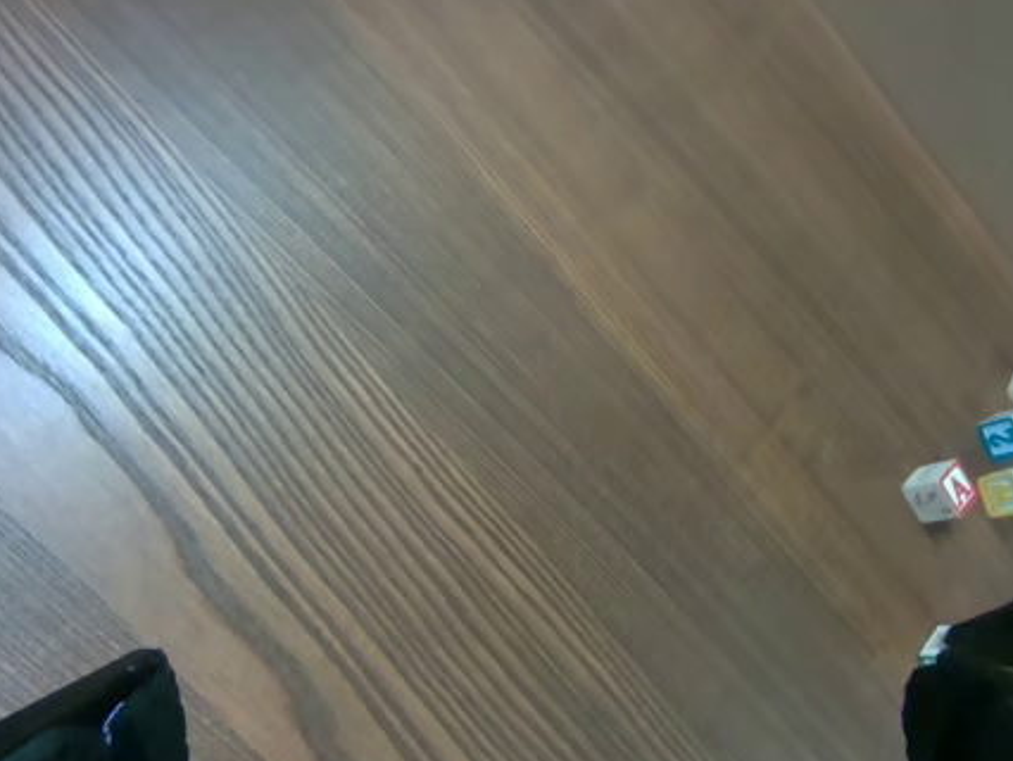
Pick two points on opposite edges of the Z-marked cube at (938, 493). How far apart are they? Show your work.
Physical size: about 4.1 cm
Opposite edges: (911, 507), (969, 478)
Apparent size = sqrt((969 - 911)^2 + (507 - 478)^2) = 65 px
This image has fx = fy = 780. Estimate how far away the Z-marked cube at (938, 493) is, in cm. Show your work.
Distance = focal length * physical size / apparent size = 780 * 4.1 / 65 = 49.2 cm
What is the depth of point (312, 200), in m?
0.378
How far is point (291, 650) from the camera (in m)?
0.324
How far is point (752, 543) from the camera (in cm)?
45.1
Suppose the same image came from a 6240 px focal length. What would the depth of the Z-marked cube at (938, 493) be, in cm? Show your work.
Distance = focal length * physical size / apparent size = 6240 * 4.1 / 65 = 393.6 cm
